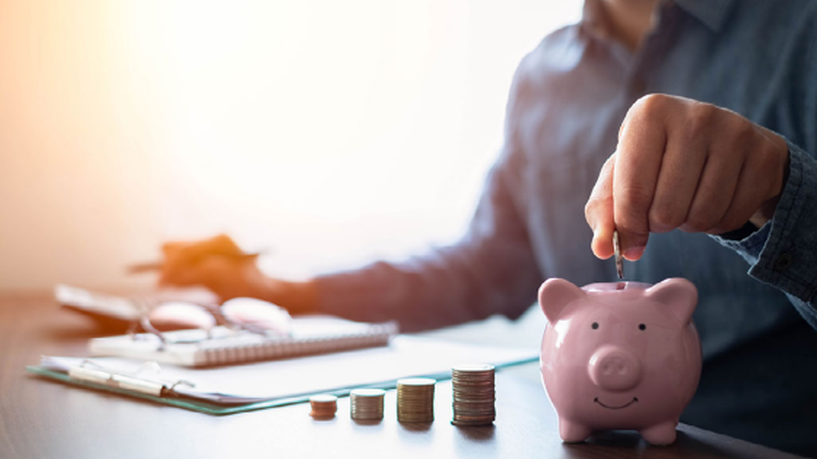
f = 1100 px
Query: How far from the camera would you say the eyeglasses is (mm)? Number only.
Result: 940
Query: How far from the camera would you say the point at 590,353 is (mm)? Number only.
Result: 555
Query: How far from the camera would you say the piggy bank at 619,356 is (mm)? Number only.
Result: 547
Query: How far from the camera would you say the point at 502,284 is (mm)? Number only.
Result: 1184
